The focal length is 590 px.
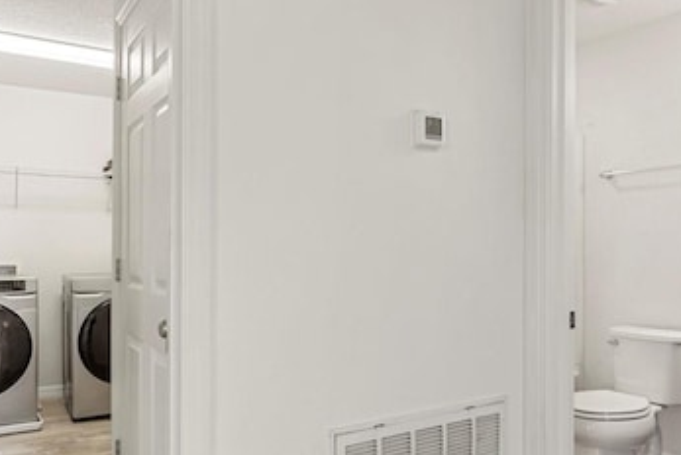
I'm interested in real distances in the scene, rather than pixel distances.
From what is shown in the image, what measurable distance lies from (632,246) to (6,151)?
431cm

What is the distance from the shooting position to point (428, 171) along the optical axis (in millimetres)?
1815

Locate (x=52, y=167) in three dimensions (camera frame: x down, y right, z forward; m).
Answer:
(-0.47, -2.29, 4.48)

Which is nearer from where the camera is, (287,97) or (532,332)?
(287,97)

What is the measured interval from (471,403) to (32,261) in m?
3.79

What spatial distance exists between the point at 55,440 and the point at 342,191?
289 centimetres

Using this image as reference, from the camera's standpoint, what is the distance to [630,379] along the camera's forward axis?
318 cm

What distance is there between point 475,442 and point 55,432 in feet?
9.51

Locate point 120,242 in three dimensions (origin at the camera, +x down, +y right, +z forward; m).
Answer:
(0.06, -0.91, 2.37)

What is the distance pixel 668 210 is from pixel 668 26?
3.27 ft

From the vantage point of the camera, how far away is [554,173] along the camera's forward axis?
199 cm

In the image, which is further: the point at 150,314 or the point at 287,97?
the point at 150,314

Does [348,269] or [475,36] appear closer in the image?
[348,269]

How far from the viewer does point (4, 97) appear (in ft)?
14.2

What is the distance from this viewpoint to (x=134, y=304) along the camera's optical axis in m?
2.13

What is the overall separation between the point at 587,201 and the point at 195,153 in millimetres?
2971

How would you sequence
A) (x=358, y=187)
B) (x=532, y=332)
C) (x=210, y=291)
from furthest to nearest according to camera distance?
(x=532, y=332) → (x=358, y=187) → (x=210, y=291)

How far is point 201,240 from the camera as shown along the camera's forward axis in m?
1.39

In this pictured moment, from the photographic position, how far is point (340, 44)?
1642 mm

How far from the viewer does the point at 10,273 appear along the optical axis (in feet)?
13.7

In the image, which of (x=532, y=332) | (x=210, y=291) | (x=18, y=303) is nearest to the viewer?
(x=210, y=291)

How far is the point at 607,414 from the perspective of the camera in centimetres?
278

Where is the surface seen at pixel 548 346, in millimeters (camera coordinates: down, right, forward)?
(389, 668, 1985)
